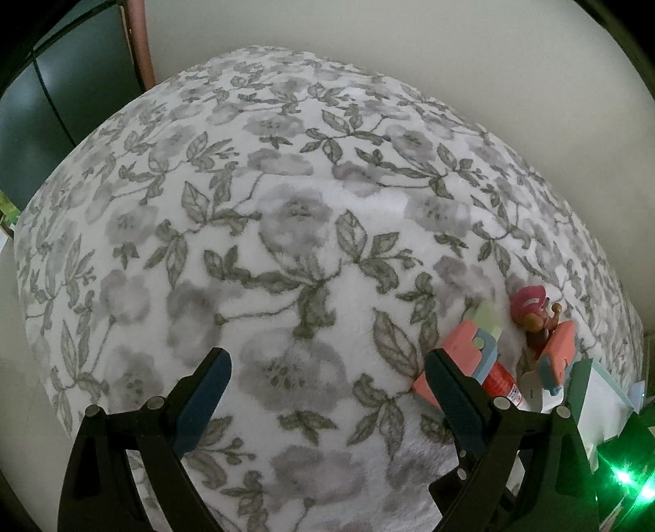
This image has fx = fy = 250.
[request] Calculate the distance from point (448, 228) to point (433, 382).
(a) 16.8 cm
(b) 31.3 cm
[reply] (a) 16.8 cm
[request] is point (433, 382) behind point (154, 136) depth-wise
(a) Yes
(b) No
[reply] (b) No
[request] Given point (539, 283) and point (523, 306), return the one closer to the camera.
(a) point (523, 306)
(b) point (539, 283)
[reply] (a) point (523, 306)
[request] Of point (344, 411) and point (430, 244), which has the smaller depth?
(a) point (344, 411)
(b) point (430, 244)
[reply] (a) point (344, 411)
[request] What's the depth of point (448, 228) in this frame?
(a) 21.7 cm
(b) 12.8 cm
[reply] (a) 21.7 cm
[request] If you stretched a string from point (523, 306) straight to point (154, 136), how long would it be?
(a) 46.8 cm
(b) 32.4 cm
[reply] (a) 46.8 cm
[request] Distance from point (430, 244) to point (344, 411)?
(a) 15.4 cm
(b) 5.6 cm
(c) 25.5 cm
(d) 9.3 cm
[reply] (a) 15.4 cm
